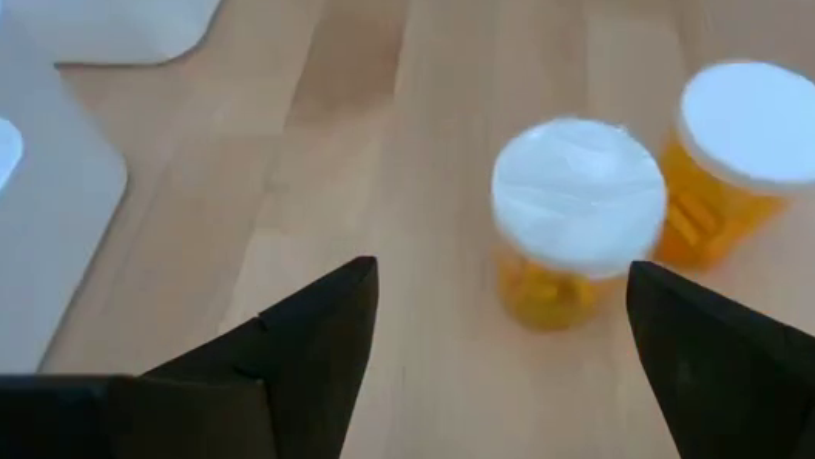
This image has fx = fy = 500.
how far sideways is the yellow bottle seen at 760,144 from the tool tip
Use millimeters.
right 71 mm
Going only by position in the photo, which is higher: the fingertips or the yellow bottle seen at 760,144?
the yellow bottle seen at 760,144
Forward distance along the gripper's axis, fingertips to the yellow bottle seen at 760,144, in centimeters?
around 3.5 cm
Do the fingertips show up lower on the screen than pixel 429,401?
no
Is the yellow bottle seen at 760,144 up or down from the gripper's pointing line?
up
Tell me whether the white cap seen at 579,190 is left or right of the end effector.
right
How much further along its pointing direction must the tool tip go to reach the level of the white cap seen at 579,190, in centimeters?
around 1.9 cm
